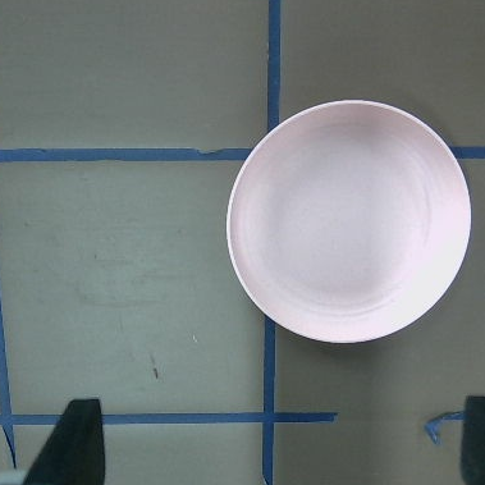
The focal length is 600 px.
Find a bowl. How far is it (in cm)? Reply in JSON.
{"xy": [348, 206], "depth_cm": 50.0}
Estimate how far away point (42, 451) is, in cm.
12.0
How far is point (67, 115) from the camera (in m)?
0.49
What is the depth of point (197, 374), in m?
0.54
